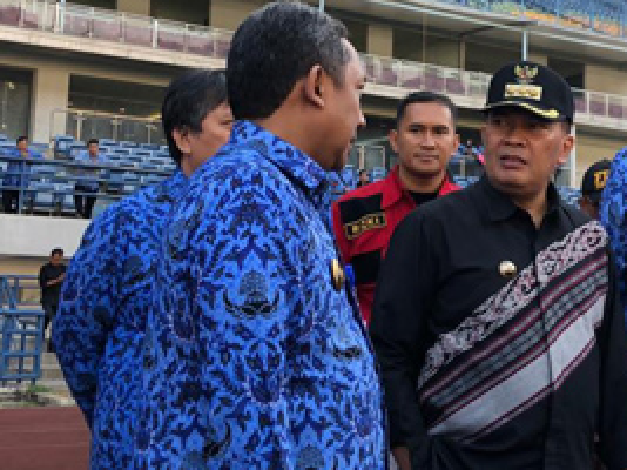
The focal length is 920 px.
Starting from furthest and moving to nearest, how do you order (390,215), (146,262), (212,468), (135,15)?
1. (135,15)
2. (390,215)
3. (146,262)
4. (212,468)

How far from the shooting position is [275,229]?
163 cm

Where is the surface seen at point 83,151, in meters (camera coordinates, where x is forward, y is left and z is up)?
(19.95, 4.79, 1.77)

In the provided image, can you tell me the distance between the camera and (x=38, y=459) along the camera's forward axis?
8.05m

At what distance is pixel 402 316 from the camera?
2.40m

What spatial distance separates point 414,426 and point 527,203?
68cm

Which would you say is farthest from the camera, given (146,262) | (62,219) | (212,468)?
(62,219)

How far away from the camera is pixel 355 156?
18.3 metres

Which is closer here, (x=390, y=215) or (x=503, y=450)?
(x=503, y=450)

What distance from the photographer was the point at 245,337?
1567mm

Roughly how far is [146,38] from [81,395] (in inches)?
785

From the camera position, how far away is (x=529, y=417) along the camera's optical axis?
89.2 inches

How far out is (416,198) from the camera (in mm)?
3969

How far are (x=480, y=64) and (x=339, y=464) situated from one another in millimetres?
29709

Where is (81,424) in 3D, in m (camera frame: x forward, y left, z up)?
(9.91, 2.37, -1.95)

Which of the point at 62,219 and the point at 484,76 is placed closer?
the point at 62,219

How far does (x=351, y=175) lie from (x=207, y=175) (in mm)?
15365

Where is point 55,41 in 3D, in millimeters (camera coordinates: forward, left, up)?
(21091, 5693, 4330)

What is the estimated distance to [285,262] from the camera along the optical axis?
63.9 inches

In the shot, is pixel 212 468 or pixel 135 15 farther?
pixel 135 15

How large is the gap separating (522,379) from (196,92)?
1.45 metres

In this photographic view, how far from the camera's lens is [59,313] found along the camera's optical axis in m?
2.89

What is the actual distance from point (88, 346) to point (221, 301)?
1.40 m
